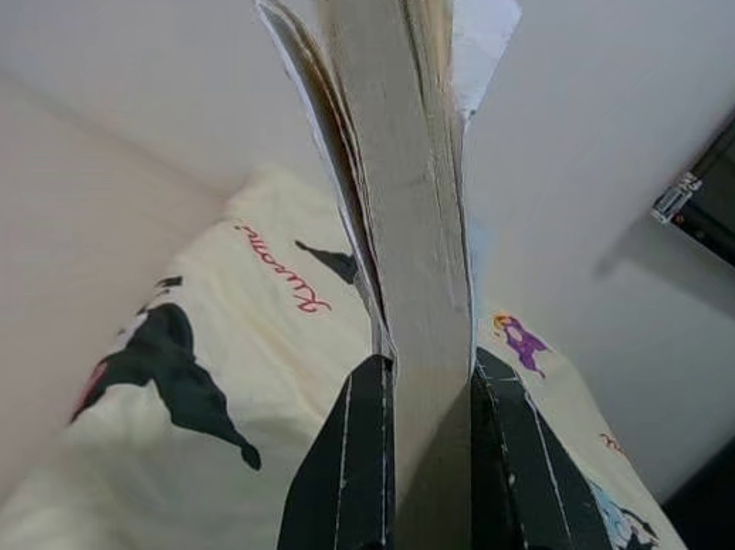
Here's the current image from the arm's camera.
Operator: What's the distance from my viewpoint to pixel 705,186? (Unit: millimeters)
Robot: Estimated at 903 mm.
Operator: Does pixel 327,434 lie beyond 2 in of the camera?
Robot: yes
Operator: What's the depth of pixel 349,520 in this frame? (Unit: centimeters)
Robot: Around 6.6 cm.
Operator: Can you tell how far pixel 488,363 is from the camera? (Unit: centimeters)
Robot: Somewhere near 9.5 cm.
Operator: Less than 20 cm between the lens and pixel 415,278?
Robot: yes
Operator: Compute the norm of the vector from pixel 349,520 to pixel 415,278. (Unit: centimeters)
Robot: 4.0 cm or so.
